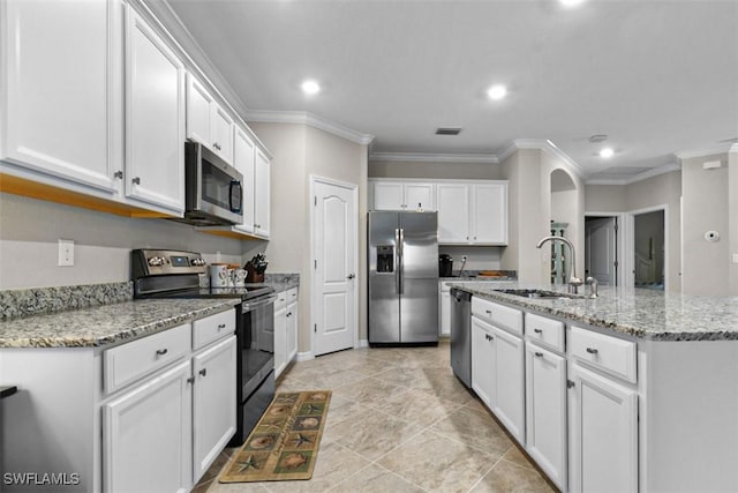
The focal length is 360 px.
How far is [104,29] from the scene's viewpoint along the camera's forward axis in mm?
1462

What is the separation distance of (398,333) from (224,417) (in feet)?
9.44

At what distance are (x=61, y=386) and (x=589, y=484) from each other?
1.82 metres

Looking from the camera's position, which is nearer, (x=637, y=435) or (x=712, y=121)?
(x=637, y=435)

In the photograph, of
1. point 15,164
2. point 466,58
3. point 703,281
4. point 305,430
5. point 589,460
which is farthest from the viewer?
point 703,281

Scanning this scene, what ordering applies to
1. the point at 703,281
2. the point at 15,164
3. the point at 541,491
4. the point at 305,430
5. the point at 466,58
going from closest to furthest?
the point at 15,164 < the point at 541,491 < the point at 305,430 < the point at 466,58 < the point at 703,281

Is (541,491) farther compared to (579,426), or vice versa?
(541,491)

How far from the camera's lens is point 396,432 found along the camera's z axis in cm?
233

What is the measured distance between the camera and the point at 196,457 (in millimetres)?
1613

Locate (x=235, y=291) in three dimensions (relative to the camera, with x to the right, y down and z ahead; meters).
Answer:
(-0.98, 0.33, 2.69)

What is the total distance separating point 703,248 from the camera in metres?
5.27

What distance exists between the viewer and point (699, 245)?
5305 mm

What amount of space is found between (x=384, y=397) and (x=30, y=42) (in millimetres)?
2813

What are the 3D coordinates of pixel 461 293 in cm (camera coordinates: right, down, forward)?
(78, 40, 307)

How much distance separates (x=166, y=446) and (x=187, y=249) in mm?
1725

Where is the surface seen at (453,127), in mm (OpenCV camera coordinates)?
(1050, -1472, 4520)

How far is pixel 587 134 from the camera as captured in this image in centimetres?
466

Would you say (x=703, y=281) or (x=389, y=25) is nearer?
(x=389, y=25)

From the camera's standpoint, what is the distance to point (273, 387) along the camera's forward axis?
2.83 m

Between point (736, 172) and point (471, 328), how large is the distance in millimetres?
4965

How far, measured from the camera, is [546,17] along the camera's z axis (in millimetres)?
2439

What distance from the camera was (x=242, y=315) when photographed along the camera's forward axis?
7.11 ft

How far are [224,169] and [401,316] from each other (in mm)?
2884
